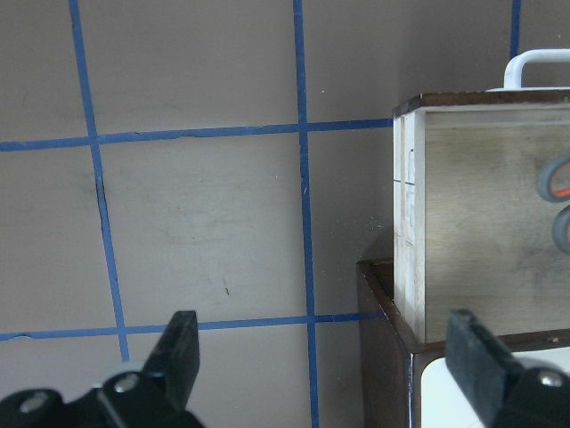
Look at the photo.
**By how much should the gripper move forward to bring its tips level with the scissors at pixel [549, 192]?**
Approximately 23cm.

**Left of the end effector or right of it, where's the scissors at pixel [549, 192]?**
right

